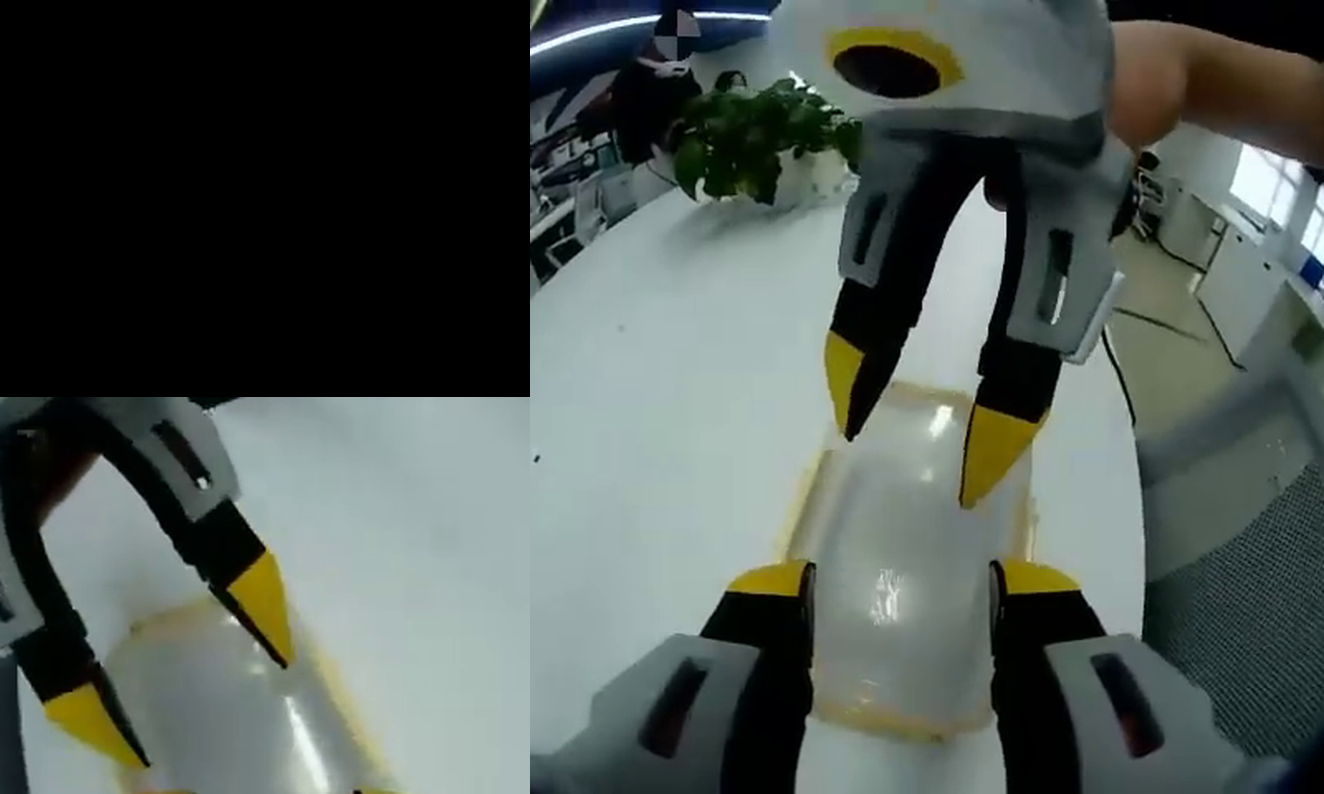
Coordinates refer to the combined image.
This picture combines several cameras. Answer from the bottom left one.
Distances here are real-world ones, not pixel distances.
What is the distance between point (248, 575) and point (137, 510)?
28.5cm

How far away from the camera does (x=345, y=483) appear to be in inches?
13.66

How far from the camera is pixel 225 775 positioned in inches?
8.37

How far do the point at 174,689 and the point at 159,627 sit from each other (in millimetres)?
55

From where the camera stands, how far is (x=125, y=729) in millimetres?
120

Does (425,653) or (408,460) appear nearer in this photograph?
(425,653)

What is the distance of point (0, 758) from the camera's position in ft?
0.761

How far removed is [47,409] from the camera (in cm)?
8.7

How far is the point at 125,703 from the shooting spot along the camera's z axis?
0.249 metres

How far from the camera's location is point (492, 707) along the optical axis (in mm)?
210

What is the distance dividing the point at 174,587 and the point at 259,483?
14.1 centimetres

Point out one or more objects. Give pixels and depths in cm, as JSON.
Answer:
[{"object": "container", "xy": [232, 740], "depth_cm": 22.6}]

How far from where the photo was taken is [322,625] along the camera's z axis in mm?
263

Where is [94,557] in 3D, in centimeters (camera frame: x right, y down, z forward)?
(-17.0, -3.9, 33.6)

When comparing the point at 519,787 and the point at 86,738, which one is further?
the point at 519,787

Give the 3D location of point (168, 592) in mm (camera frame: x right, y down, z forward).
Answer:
(-81, -3, 298)

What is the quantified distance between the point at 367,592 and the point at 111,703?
208 millimetres

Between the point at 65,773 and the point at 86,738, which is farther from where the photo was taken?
the point at 65,773
